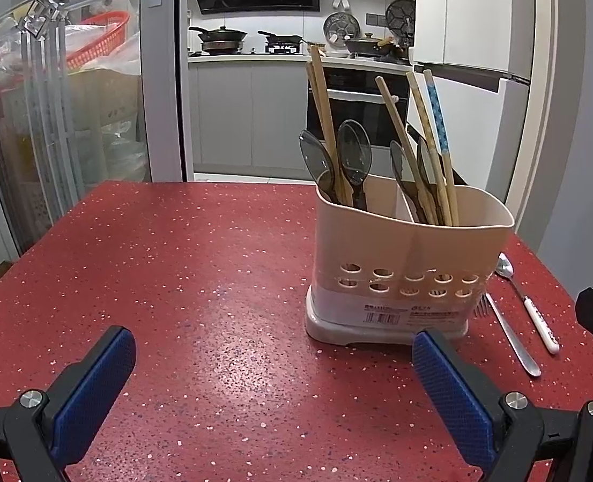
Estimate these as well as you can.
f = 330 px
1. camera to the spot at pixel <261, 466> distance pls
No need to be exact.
18 cm
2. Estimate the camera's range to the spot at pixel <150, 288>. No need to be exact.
33 cm
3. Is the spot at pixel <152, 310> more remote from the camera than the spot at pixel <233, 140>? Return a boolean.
false
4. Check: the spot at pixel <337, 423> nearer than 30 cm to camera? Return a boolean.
true
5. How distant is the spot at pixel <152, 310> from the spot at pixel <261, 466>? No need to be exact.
19 cm
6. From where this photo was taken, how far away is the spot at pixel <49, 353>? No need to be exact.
23 cm
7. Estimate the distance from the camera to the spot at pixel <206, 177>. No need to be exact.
206 cm
